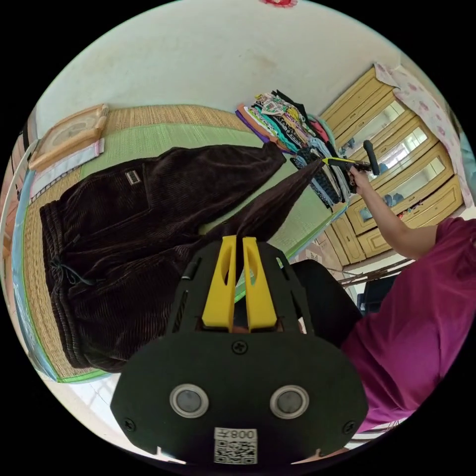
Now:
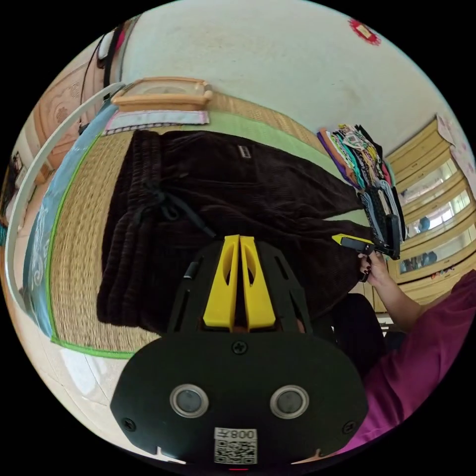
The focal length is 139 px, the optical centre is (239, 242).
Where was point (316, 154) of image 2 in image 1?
[231, 135]
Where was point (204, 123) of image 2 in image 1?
[99, 154]
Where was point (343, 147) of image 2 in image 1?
[263, 117]
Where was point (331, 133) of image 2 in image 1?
[250, 107]
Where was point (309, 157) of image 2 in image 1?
[220, 141]
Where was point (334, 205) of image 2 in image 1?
[249, 182]
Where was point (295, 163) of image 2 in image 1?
[195, 156]
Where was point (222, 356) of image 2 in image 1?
on the gripper
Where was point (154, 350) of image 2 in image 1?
on the gripper
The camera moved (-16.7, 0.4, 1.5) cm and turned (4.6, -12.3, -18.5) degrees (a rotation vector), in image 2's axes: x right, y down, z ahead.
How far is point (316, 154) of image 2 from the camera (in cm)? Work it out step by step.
Match in image 1: (231, 135)
Lens distortion: too large to triangulate
Depth by eye ≈ 62.6 cm
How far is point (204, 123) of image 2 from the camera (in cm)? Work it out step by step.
Match in image 1: (99, 154)
Lens distortion: too large to triangulate
Depth by eye ≈ 34.4 cm
